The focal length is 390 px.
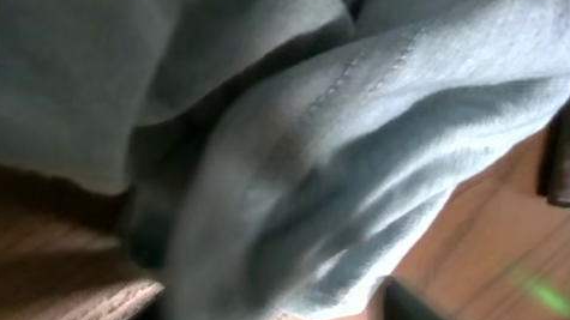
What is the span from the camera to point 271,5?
0.082 m

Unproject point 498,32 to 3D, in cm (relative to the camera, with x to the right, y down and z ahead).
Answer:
(5.1, -3.0, 9.2)

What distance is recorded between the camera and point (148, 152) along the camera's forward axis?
0.090m

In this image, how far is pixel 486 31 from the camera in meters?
0.091

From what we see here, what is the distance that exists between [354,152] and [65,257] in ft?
0.237

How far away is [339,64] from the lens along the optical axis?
0.287 feet

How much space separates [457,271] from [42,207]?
0.158 meters

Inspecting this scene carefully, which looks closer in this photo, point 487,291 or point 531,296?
point 487,291

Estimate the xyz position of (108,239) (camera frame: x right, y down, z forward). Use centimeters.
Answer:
(-4.2, 1.9, 9.3)

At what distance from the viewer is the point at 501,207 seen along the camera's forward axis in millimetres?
168

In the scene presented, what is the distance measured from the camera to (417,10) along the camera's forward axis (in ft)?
0.300

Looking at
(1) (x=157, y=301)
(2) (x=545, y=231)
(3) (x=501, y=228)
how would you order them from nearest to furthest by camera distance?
(1) (x=157, y=301) < (3) (x=501, y=228) < (2) (x=545, y=231)

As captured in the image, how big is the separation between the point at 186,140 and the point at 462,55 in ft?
0.225

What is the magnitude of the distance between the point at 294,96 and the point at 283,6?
0.062ft

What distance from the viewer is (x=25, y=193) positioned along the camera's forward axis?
0.081 meters

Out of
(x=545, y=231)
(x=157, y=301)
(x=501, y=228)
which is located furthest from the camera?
(x=545, y=231)

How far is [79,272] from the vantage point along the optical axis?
9.2 centimetres

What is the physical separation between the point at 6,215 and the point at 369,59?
0.277ft

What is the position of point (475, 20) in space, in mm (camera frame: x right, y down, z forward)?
(44, -32, 89)

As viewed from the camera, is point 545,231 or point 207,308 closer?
point 207,308

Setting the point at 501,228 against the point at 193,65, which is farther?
the point at 501,228

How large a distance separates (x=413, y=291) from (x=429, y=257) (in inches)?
0.62

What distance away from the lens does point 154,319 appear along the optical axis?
0.231 ft
